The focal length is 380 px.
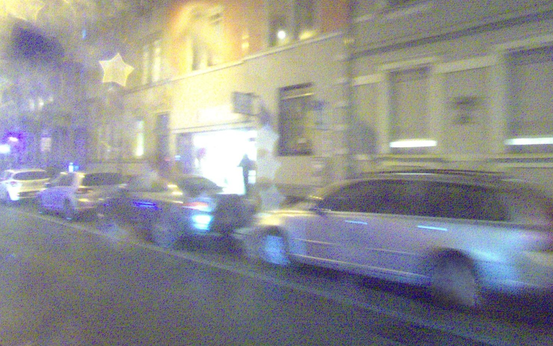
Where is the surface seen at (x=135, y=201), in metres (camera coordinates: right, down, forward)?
(-3.05, 0.60, 8.31)

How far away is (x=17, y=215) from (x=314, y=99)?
10.8m

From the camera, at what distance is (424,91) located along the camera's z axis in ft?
28.9

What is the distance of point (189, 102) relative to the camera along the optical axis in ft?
50.3

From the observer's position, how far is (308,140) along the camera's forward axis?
38.6 ft

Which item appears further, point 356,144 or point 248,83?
point 248,83

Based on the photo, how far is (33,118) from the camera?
91.6 ft

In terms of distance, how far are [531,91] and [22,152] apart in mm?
36327

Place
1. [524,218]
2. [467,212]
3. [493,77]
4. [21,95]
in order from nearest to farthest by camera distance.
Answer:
[524,218], [467,212], [493,77], [21,95]

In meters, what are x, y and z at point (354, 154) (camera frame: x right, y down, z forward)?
(2.08, -0.48, 9.96)

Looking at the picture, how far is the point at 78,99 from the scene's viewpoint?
78.8ft

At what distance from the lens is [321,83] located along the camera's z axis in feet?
34.3

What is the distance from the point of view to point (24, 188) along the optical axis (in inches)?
634

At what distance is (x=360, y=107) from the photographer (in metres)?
9.81

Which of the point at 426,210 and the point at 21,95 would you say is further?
the point at 21,95

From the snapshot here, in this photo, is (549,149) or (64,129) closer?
(549,149)

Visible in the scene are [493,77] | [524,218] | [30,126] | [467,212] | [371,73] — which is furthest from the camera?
[30,126]

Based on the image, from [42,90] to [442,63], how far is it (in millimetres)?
30397

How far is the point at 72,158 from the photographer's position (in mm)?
24512

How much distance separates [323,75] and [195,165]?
6.86 meters

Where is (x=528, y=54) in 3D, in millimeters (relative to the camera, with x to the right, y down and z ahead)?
(5049, -2295, 7316)

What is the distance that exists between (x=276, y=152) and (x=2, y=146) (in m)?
36.7

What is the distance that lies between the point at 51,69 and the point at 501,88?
29114mm
